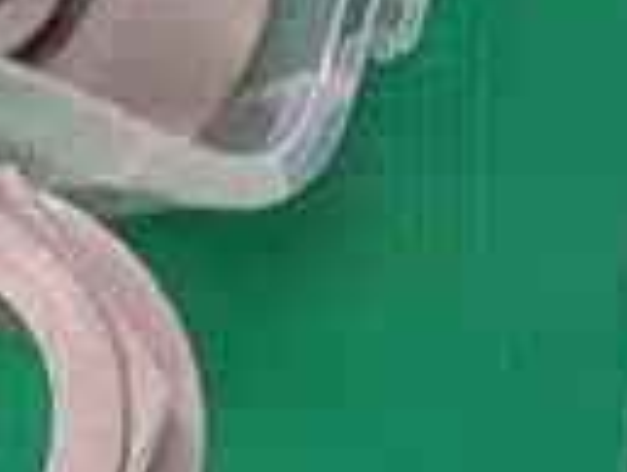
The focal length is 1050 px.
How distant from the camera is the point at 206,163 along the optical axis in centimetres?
29.6

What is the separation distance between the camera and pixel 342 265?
47.9cm

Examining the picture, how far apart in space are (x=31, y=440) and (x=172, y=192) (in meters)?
0.160

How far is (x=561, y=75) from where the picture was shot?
1.811 ft

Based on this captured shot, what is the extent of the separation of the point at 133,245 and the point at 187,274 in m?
0.026

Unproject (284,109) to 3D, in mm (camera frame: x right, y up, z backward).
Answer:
(-8, 39, -328)

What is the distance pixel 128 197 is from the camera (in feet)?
1.207

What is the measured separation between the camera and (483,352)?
1.689 ft

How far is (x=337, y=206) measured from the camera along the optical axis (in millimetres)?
481

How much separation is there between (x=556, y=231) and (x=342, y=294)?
13.3cm

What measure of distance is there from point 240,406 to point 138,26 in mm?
184

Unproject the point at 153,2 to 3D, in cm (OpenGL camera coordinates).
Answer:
(-4.9, 7.3, -33.2)

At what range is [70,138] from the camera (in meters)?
0.281

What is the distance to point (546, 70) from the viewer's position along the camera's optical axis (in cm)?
54.7

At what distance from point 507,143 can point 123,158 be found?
28.7cm

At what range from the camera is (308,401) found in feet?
1.531

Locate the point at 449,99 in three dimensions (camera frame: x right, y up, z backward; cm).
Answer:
(6.8, 6.7, -51.6)
